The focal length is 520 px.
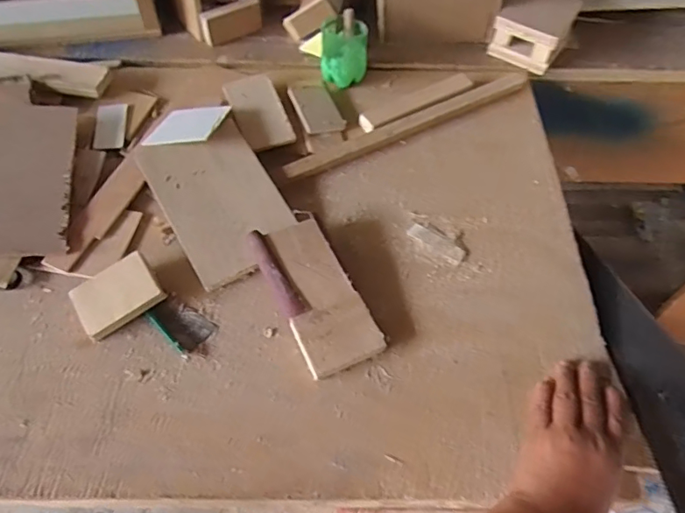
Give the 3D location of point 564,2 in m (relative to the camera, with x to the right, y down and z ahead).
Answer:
(0.290, -0.332, 0.681)

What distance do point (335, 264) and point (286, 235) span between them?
2.32 inches

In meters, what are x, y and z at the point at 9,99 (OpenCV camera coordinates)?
(-0.380, -0.179, 0.595)

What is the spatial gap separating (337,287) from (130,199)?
0.25 meters

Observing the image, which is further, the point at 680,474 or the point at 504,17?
the point at 504,17

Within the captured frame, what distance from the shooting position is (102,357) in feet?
1.54

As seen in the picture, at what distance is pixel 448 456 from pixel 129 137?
48.5 cm

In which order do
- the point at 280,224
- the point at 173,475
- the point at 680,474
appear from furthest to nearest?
1. the point at 280,224
2. the point at 173,475
3. the point at 680,474

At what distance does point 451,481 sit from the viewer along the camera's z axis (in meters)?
0.42

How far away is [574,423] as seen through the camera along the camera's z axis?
0.41 meters

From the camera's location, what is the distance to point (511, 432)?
17.45 inches

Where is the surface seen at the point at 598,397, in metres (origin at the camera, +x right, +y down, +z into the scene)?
(0.215, 0.118, 0.437)

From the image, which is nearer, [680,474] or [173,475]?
[680,474]

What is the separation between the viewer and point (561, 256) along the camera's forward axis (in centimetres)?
54.0

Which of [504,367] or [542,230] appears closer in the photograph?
[504,367]

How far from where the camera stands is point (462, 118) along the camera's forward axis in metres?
0.65

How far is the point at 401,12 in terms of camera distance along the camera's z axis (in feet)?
2.21

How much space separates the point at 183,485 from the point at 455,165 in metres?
0.43

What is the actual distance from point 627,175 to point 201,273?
27.90 inches

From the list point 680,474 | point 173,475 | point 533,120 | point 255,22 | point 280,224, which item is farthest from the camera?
point 255,22

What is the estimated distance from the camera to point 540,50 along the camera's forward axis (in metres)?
0.66

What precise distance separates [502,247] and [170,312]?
339 mm

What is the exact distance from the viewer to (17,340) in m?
0.47
